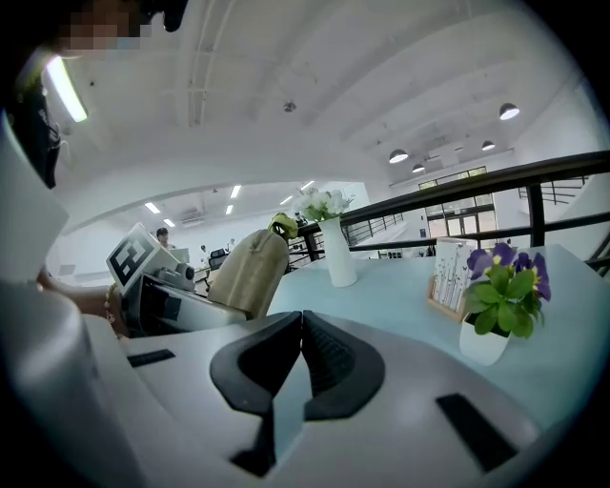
The camera sees the spot at (406, 147) at a depth of 3.9 m.
Comparing the spot at (407, 206) and the spot at (277, 172), the more distant object is the spot at (277, 172).
The vector from the spot at (277, 172) to the spot at (406, 147) has a length of 4.6 m.
The distance separating the spot at (407, 206) and the spot at (344, 148) is roughly 4.5 m.
The spot at (326, 137) lies at roughly 3.5 m from the camera.
In camera coordinates, the spot at (390, 300) has a depth of 0.3 m.
The spot at (409, 303) has a depth from the camera of 0.3 m.
